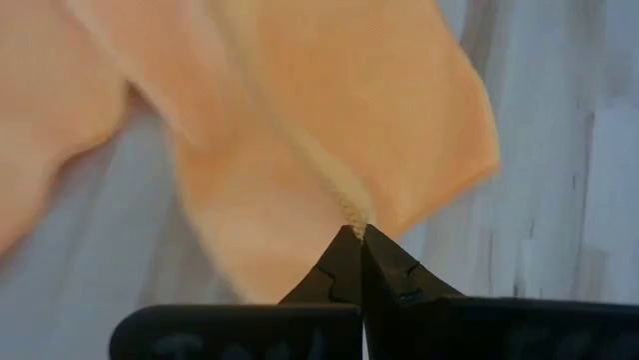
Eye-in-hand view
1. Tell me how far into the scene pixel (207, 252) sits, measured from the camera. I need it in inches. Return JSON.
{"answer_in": 8.1}
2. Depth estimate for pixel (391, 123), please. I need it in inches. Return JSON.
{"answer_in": 9.4}
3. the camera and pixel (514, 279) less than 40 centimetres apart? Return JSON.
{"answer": true}
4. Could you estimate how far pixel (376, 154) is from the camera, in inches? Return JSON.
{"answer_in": 9.2}
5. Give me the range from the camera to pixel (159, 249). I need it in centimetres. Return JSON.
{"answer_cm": 20.2}
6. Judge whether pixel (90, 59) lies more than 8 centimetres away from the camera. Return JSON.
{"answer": true}
